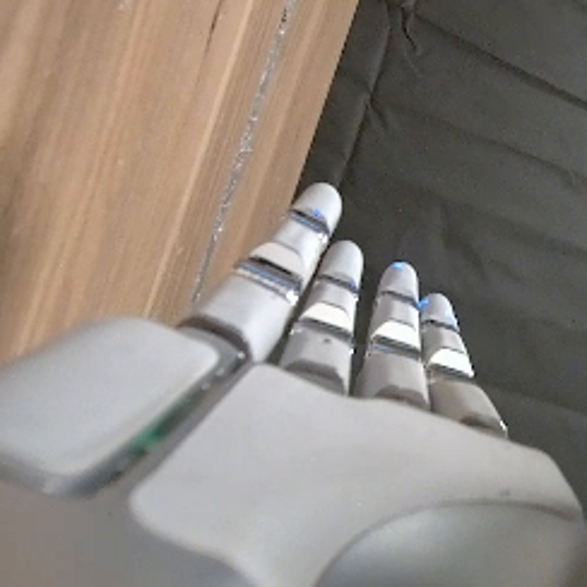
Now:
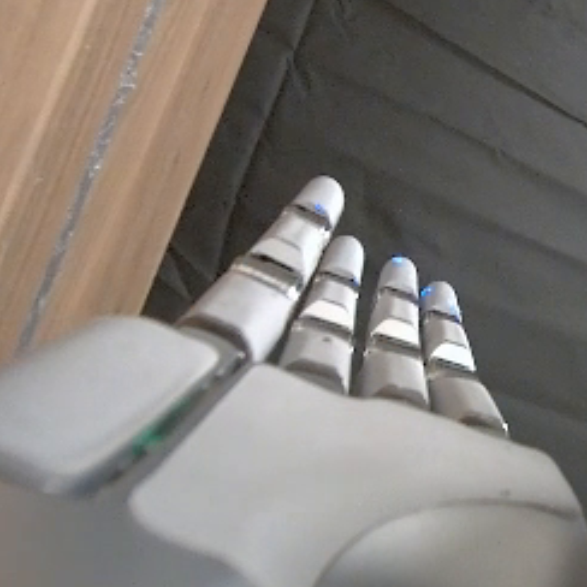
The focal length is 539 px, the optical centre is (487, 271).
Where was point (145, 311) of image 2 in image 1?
hidden
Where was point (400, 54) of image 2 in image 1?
[471, 85]
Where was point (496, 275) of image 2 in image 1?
[572, 294]
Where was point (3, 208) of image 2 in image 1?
[155, 280]
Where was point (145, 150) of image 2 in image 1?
[252, 205]
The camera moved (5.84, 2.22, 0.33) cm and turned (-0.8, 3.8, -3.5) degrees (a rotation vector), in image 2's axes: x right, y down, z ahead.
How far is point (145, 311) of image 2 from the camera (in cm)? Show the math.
Match in image 1: hidden, so can't triangulate
Depth ≈ 65.7 cm
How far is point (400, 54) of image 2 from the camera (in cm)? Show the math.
Match in image 1: (471, 85)
Lens distortion: small, but non-square pixels can throw off triangulation
Depth ≈ 69.5 cm
